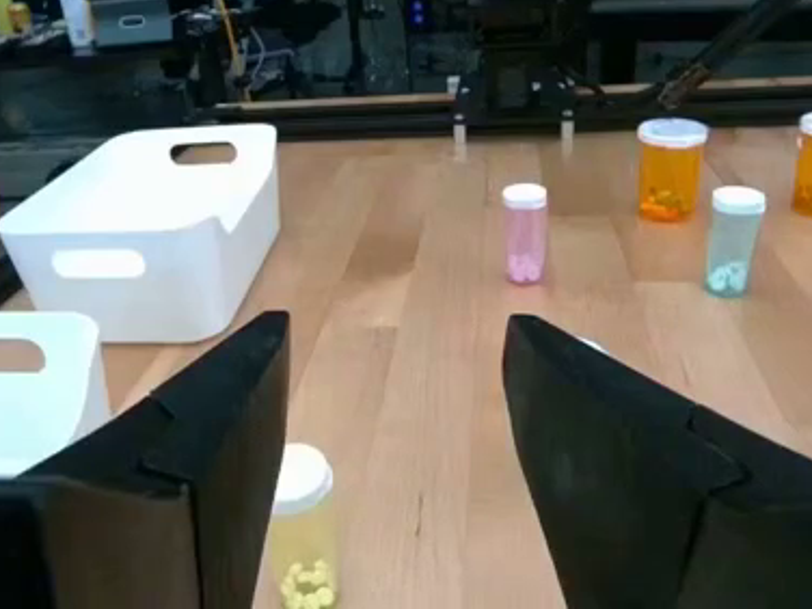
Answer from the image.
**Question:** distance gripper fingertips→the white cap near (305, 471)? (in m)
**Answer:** about 0.153 meters

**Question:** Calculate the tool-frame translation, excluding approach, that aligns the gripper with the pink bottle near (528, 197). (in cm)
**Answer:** right 10.8 centimeters and down 7.8 centimeters

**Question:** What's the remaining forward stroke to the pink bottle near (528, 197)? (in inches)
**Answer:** about 12.8 inches

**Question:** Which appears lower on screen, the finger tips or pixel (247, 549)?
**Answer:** pixel (247, 549)

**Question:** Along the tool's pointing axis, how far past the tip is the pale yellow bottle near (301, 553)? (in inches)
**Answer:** about 4.0 inches

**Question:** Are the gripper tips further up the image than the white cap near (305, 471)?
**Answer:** yes

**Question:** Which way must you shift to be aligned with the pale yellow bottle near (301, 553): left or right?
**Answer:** left

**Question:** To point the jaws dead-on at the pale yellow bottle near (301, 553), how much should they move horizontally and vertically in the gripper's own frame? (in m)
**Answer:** left 0.024 meters and down 0.142 meters

